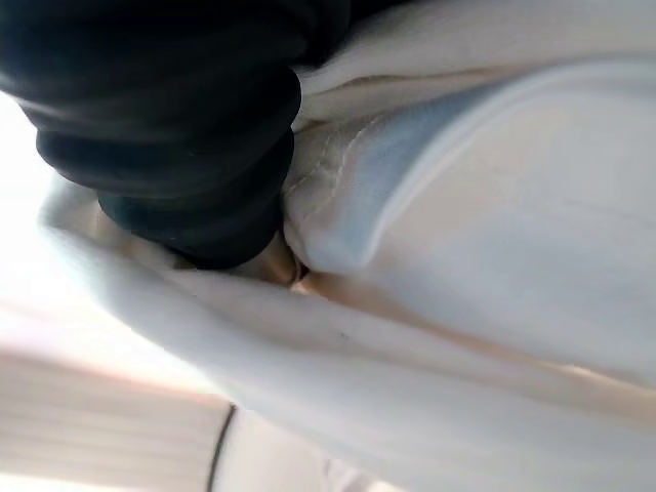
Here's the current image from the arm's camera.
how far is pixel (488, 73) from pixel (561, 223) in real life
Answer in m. 0.04
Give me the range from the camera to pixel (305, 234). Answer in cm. 8
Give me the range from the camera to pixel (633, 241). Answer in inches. 3
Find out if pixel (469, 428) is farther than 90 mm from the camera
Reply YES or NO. NO
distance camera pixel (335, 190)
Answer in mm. 73
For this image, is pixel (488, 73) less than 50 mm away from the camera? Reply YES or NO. NO
